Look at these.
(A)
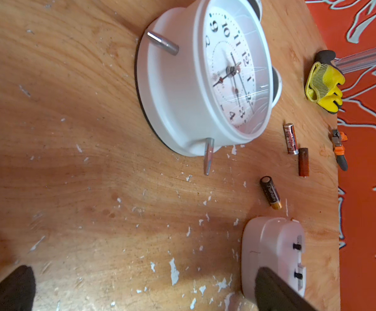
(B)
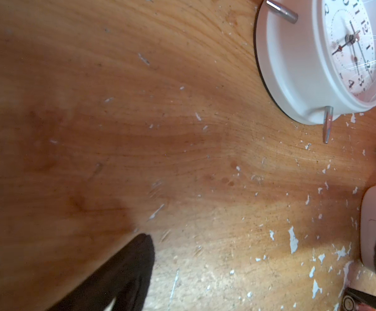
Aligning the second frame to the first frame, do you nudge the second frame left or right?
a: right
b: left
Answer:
b
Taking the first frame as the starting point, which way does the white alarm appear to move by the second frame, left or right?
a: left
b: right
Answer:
b
